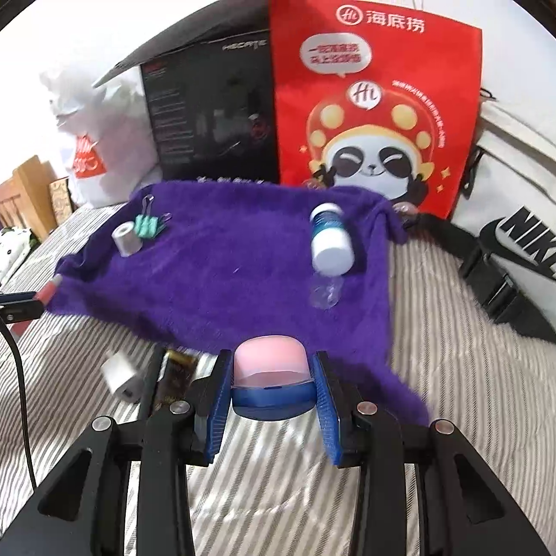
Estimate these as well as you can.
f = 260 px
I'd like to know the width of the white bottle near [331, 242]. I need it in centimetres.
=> 3.7 cm
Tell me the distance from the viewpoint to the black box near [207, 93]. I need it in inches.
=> 10.5 in
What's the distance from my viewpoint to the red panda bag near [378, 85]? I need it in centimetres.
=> 19.6 cm
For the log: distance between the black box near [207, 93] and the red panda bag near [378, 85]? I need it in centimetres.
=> 21.4 cm
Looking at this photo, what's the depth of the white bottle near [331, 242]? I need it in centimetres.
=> 22.1 cm
